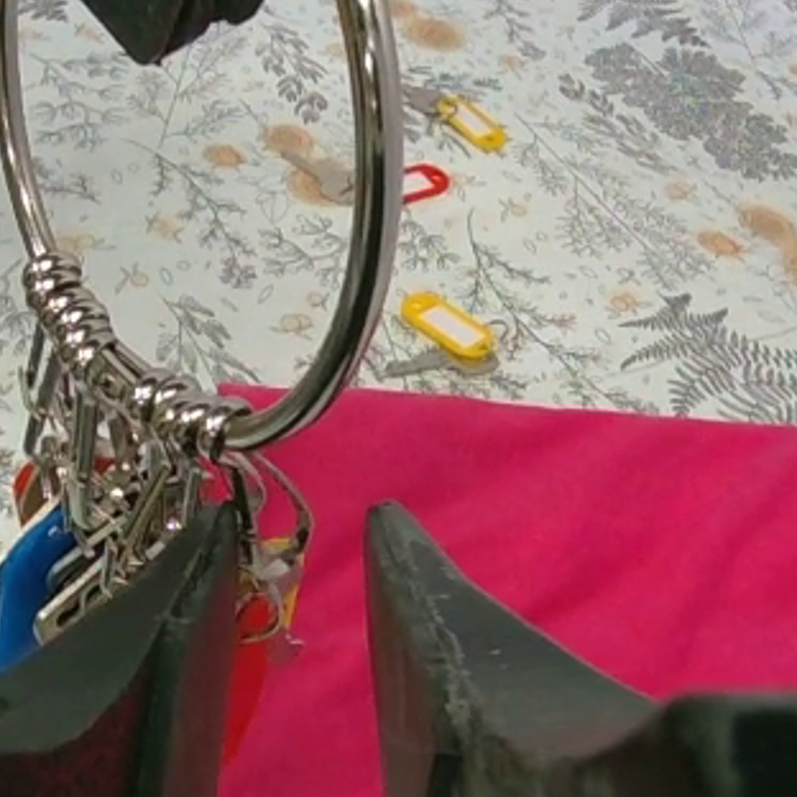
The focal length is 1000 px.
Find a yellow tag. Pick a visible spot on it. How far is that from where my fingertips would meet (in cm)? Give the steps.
Where the fingertips would meet: at (303, 525), depth ≈ 14.9 cm
Yellow tag: at (440, 320), depth ≈ 45.6 cm
Ahead = object depth - fingertip depth = 45.6 - 14.9 = 30.7 cm
Right of the fingertips ≈ 6.1 cm
Down from the fingertips ≈ -5.5 cm
Distance = √(ahead² + right² + down²) = √(30.7² + 6.1² + (-5.5)²) = 31.8 cm
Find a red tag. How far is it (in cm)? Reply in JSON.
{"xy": [427, 190], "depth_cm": 52.5}
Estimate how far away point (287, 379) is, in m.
0.426
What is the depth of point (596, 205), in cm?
53.2
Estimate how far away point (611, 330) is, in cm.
46.7
